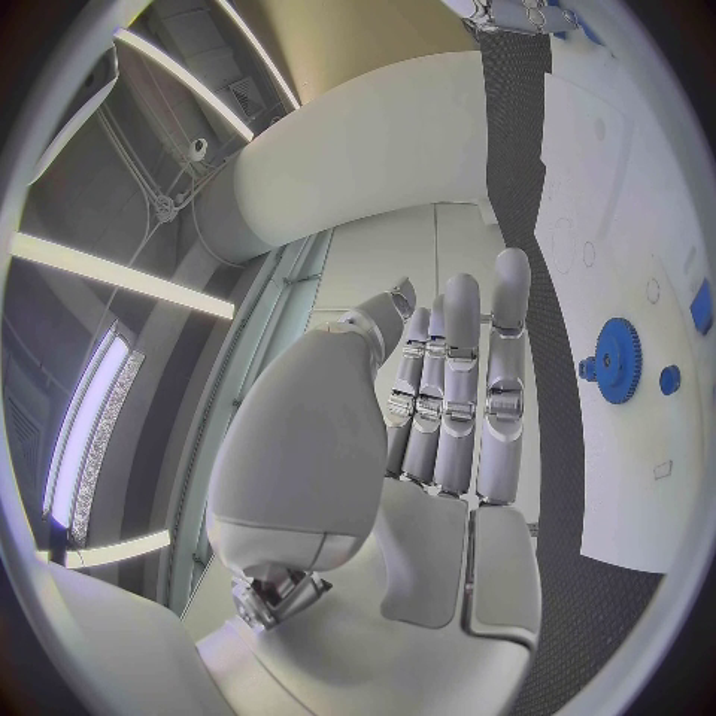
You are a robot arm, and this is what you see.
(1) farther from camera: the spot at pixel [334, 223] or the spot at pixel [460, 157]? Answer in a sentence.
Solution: Between the spot at pixel [460, 157] and the spot at pixel [334, 223], the one that lies farther from the camera is the spot at pixel [334, 223].
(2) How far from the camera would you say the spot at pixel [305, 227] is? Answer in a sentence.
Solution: The distance between the lens and the spot at pixel [305, 227] is 1.45m.
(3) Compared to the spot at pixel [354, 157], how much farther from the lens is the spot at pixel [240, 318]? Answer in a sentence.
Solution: The difference in camera distance, the spot at pixel [240, 318] minus the spot at pixel [354, 157], is 0.59m.
